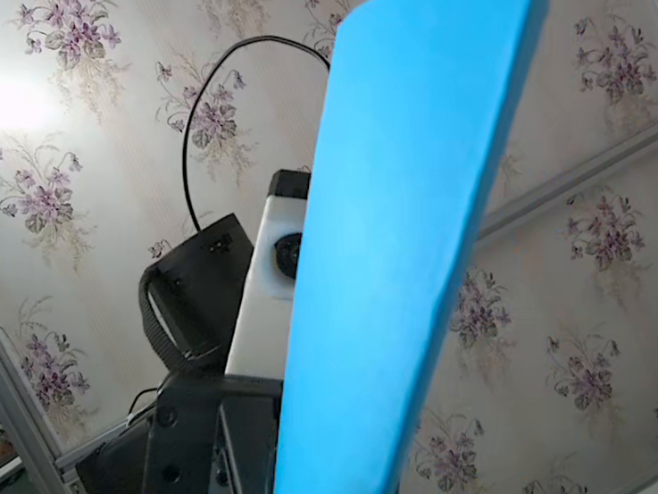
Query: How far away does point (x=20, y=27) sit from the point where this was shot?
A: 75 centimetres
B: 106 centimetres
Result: A
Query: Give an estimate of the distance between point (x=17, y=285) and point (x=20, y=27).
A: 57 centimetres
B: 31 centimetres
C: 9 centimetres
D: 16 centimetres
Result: B
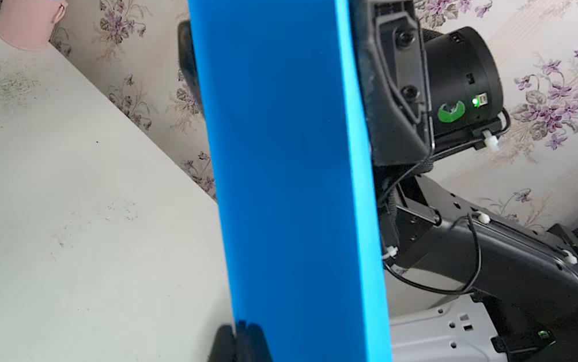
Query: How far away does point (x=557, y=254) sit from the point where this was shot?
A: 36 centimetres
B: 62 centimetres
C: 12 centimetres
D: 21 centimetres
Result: A
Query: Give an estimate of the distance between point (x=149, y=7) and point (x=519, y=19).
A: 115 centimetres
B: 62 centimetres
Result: B
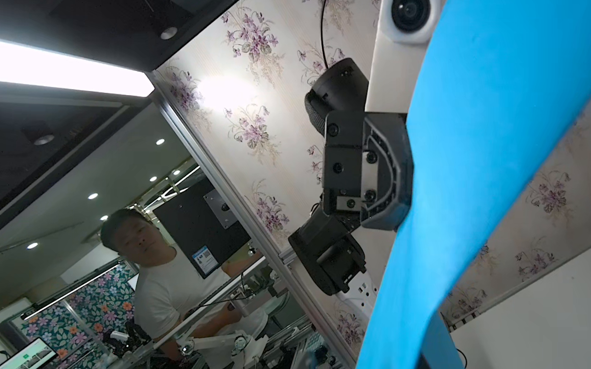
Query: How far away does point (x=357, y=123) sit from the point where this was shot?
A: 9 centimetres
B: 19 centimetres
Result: B
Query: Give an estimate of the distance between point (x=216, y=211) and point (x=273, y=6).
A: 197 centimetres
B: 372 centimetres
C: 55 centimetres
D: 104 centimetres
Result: C
